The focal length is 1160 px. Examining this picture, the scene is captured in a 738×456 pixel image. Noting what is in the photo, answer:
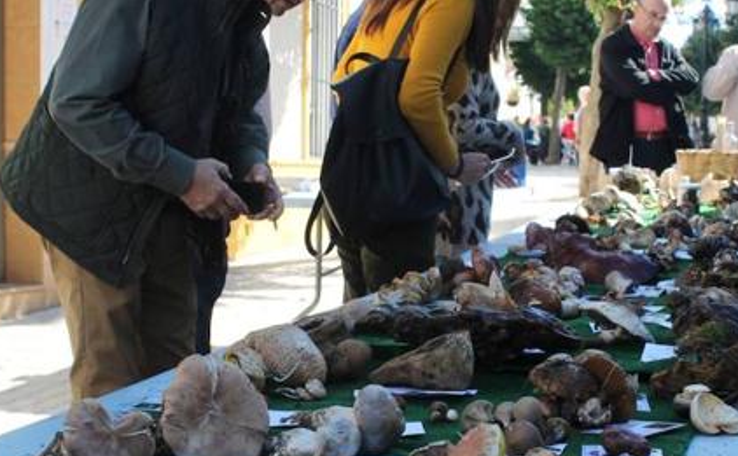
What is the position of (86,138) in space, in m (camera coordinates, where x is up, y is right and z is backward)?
(0.18, -0.56, -2.31)

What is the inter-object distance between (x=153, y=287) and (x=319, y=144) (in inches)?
393

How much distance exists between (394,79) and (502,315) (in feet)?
3.73

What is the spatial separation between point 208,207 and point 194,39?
36 centimetres

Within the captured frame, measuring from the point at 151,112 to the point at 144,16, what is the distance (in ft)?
0.71

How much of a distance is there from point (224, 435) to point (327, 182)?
1.66 meters

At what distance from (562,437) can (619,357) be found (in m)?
0.60

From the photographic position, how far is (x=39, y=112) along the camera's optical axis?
254 centimetres

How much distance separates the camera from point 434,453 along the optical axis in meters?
1.42

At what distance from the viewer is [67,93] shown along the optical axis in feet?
7.62

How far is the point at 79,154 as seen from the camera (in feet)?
8.06

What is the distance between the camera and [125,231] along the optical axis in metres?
2.46

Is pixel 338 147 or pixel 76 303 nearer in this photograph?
pixel 76 303

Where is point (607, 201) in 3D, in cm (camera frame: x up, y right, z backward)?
(11, 101, -486)

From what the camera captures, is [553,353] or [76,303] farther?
[76,303]

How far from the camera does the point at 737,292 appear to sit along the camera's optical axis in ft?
8.32

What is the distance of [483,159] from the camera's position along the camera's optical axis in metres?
3.36

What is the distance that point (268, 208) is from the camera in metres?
2.74

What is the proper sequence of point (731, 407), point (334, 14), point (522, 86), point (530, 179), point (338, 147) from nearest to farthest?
point (731, 407), point (338, 147), point (334, 14), point (530, 179), point (522, 86)

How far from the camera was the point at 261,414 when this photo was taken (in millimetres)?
1568

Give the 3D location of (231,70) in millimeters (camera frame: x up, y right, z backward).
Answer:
(362, -315, -2677)

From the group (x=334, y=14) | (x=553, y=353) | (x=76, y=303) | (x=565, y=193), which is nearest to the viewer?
(x=553, y=353)

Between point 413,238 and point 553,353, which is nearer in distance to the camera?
point 553,353
